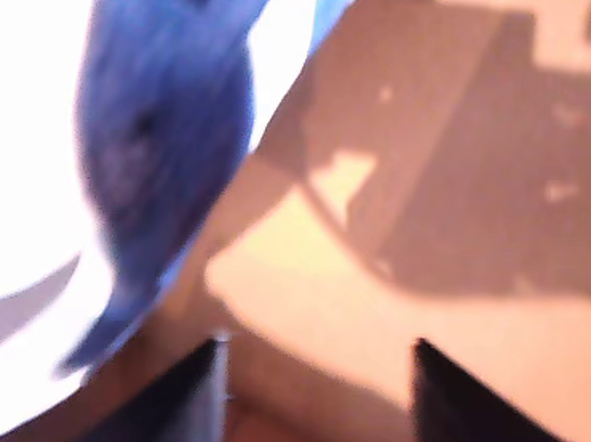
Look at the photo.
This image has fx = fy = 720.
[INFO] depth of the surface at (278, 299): 187 millimeters
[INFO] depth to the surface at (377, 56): 155 millimeters
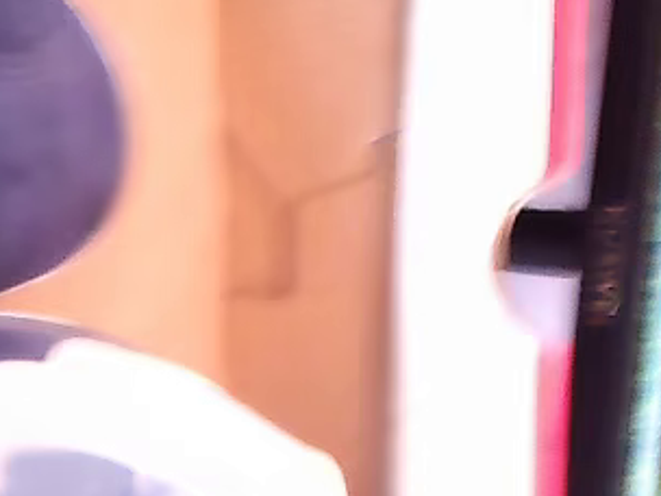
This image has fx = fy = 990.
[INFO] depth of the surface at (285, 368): 291 millimeters
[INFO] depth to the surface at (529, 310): 248 millimeters
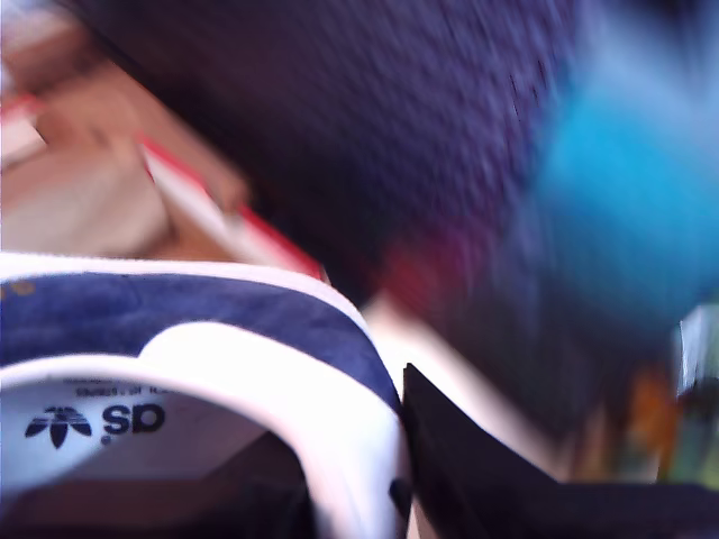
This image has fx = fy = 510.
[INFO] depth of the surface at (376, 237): 354 millimeters
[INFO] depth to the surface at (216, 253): 447 millimeters
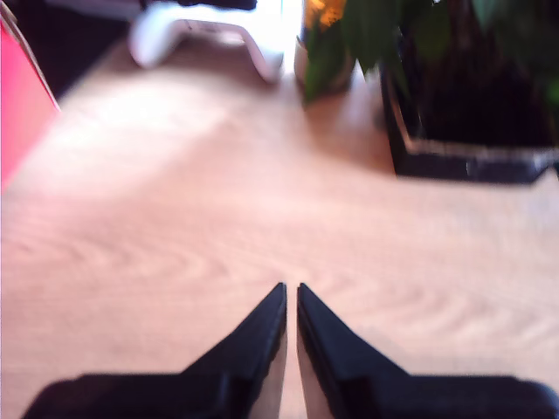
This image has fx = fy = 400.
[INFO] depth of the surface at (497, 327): 253 millimeters
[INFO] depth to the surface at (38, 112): 332 millimeters
